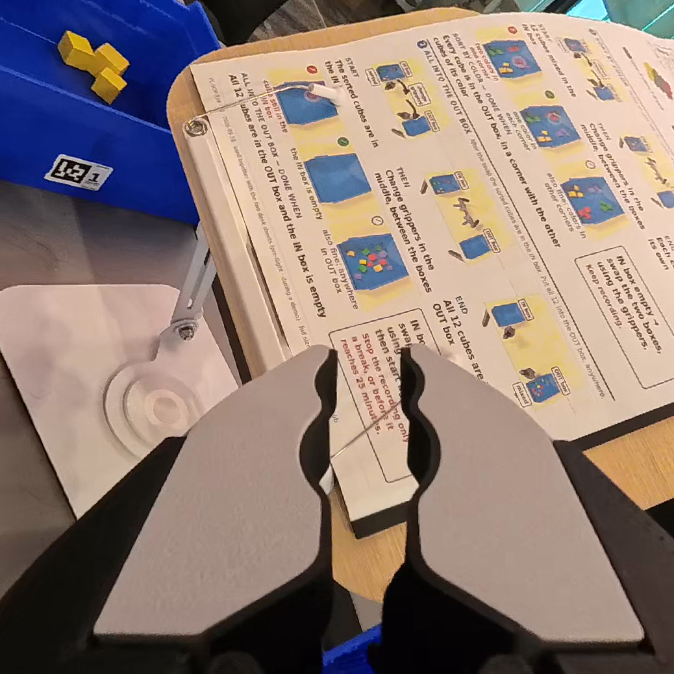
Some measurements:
1. What's the camera depth reading for the point at (602, 158)?
33.1 cm
2. What's the range from the camera to the point at (254, 438)?
9.4 cm
3. I'd like to know the distance between the point at (437, 337) and the point at (305, 600).
21.7 cm
4. Depth reading at the point at (305, 600)?
6.7 cm
